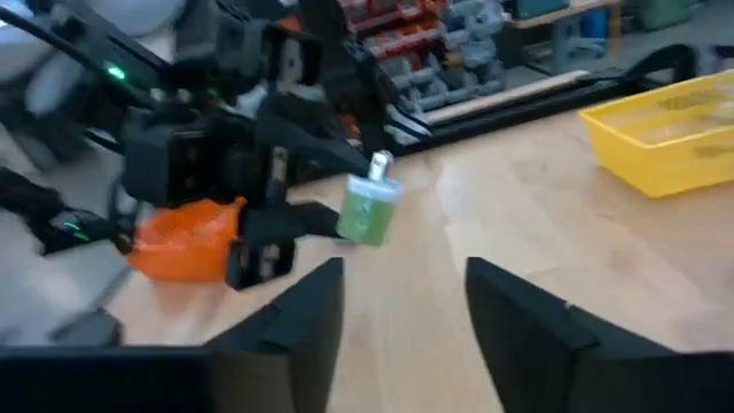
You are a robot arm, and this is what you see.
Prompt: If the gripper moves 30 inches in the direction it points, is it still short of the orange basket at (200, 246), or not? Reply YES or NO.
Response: NO

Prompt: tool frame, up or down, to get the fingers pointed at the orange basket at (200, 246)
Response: Down

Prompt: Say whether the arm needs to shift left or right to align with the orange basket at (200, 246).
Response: Left

